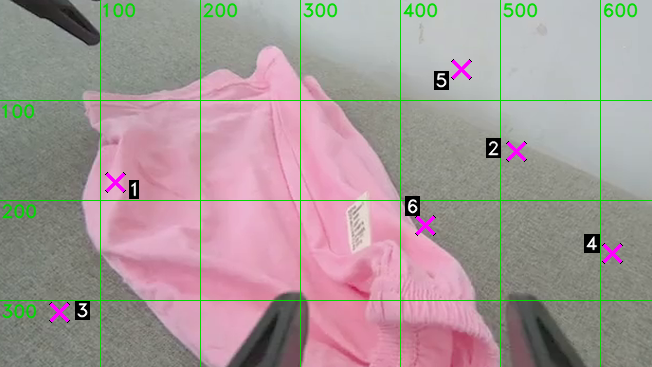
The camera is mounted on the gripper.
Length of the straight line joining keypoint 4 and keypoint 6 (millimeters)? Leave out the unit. 125
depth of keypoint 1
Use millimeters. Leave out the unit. 314
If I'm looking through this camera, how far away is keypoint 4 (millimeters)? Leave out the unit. 314
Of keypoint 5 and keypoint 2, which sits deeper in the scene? keypoint 5
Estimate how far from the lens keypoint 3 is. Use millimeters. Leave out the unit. 285
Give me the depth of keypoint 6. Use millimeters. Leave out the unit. 326
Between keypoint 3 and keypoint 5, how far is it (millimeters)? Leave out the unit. 430
